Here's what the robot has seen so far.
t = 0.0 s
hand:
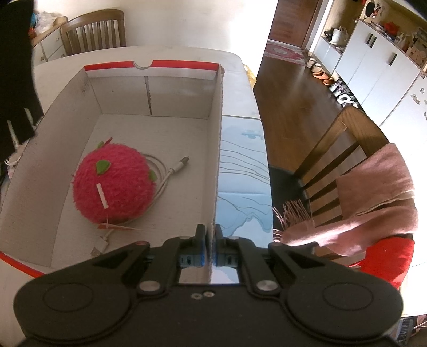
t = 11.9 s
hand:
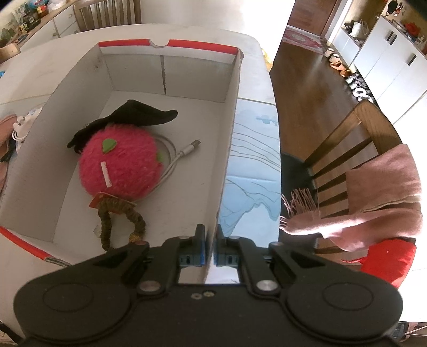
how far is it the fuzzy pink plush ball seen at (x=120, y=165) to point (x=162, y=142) About 0.080 meters.
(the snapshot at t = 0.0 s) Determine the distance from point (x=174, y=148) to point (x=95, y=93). Around 0.171 meters, point to point.
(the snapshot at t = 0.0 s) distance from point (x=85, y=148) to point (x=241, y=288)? Roughly 0.306 meters.
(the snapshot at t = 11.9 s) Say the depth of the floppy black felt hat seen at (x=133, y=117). I'd estimate 0.214 meters.
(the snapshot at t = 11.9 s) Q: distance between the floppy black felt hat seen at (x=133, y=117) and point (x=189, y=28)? Somewhere around 0.312 meters.
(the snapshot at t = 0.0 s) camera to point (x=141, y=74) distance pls Somewhere near 0.239 meters.
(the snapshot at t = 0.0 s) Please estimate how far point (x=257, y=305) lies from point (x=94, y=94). About 0.353 meters, straight-line.
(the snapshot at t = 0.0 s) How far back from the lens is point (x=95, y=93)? I'd say 0.252 meters.
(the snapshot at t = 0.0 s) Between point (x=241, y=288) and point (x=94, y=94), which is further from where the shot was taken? Point (x=94, y=94) is further away.
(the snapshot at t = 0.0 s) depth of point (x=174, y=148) Point (x=174, y=148) sits about 0.286 meters away.
